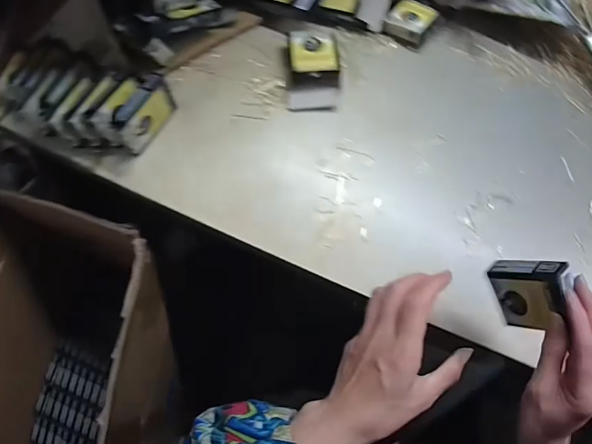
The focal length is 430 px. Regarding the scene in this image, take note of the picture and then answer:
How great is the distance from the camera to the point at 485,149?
1.443 feet

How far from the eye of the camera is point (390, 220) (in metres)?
0.409

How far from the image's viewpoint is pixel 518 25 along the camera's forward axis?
48.5 centimetres

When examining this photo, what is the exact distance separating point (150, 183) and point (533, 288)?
0.368 meters

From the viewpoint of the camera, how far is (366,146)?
1.448 feet

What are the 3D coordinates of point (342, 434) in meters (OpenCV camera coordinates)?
(0.033, 0.157, 0.291)

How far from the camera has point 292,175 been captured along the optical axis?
16.86 inches

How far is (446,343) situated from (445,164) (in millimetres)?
185

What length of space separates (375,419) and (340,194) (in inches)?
8.48

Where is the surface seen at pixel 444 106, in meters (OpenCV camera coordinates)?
(0.167, -0.134, 0.459)

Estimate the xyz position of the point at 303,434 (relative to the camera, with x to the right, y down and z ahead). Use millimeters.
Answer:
(4, 159, 297)

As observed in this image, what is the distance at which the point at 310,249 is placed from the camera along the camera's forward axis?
39.8 centimetres

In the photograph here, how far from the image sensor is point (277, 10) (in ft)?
1.589

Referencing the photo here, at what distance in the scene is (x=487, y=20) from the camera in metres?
0.491

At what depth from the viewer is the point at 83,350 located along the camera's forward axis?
0.788m
